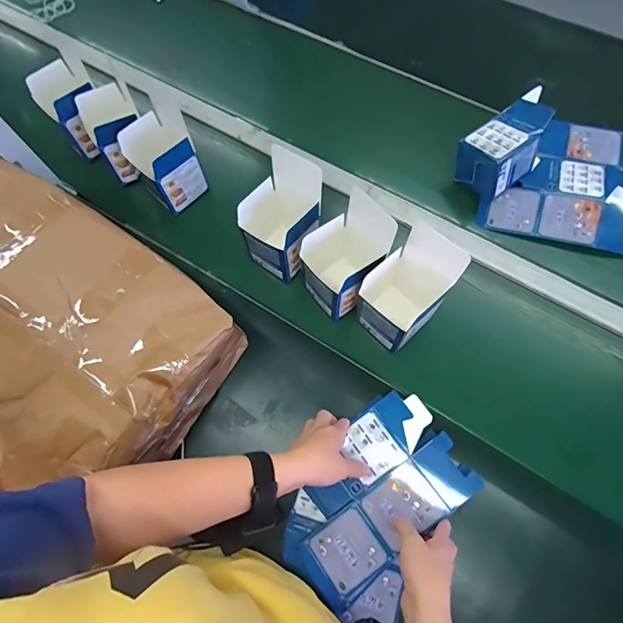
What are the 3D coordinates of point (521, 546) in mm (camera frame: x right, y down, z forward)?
(263, 295, 515)

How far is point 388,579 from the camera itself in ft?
1.656

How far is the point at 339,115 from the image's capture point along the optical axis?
1147 mm

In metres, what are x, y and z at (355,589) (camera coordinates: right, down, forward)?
(0.053, 0.334, 0.494)

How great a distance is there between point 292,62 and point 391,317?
0.832 metres

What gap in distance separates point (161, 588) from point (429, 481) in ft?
1.277

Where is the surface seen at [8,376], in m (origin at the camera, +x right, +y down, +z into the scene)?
(-0.381, 0.082, 0.517)

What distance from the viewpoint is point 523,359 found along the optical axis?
625 millimetres

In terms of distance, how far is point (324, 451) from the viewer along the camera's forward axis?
18.10 inches

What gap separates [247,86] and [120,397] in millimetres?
1037

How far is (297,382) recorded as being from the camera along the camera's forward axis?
59.5 cm

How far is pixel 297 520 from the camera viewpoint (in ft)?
1.737

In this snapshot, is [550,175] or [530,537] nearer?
[530,537]

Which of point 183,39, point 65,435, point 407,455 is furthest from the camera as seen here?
point 183,39

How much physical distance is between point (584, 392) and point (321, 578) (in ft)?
1.482

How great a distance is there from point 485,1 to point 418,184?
37.7cm

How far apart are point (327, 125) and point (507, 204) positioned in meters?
0.707

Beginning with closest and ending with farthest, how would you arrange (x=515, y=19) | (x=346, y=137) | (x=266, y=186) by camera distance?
1. (x=266, y=186)
2. (x=515, y=19)
3. (x=346, y=137)

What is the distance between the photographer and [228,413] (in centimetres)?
59.6

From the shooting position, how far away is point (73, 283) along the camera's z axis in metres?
0.554

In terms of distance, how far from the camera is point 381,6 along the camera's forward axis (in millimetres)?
793

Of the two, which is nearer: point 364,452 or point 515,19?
point 364,452

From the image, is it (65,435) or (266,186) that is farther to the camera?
(266,186)
